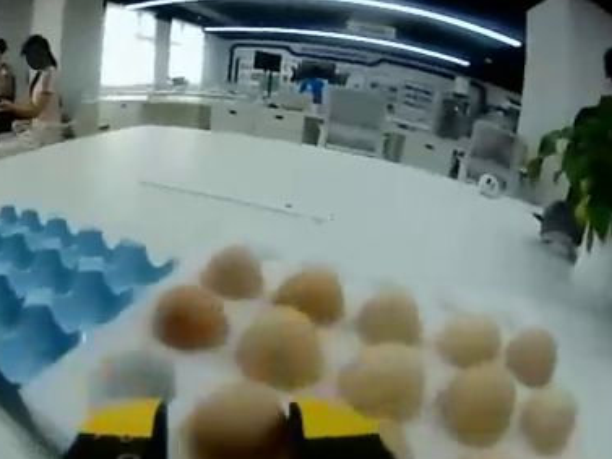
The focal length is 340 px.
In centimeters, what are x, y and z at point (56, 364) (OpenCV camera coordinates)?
(-11.2, 6.3, 11.6)

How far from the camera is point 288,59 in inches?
238.46

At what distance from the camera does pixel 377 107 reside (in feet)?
7.791

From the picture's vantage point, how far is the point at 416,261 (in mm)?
370

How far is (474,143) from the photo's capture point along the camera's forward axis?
2302 millimetres

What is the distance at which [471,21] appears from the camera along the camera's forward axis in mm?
3900

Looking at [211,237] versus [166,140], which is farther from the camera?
[166,140]

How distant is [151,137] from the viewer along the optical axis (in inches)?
33.14

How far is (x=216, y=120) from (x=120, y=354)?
8.997 feet

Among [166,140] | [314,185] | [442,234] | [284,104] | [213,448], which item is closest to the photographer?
[213,448]

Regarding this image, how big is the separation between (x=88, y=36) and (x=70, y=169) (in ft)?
13.843

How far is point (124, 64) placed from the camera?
4.586 m

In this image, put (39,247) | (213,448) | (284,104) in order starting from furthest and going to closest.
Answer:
(284,104), (39,247), (213,448)

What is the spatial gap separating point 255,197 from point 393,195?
27.4 cm

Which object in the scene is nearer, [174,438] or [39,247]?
[174,438]

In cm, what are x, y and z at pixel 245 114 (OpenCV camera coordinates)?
(-44.9, -92.4, 257.9)

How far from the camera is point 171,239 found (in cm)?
32.0

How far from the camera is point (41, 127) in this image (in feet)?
5.213

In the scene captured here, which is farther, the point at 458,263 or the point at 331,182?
the point at 331,182

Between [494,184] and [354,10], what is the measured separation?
18.229 feet

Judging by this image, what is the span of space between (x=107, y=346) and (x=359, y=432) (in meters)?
0.124

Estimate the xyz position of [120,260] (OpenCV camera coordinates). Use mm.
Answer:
(-136, 23, 225)

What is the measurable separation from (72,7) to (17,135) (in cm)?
252.1
